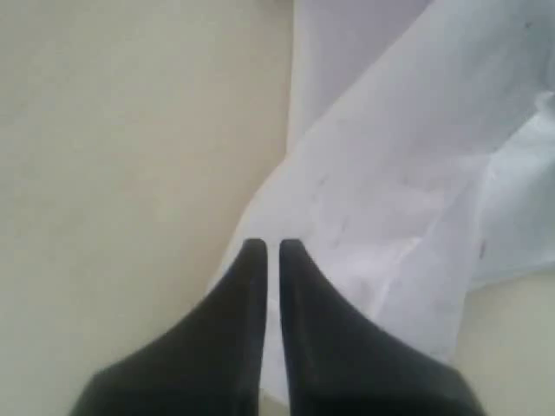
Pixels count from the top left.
distance camera to point 131,18: 16.5 centimeters.
point 269,64 camera range: 17.8 centimeters.
3D dist point 287,29 to point 269,64: 1.7 centimeters.
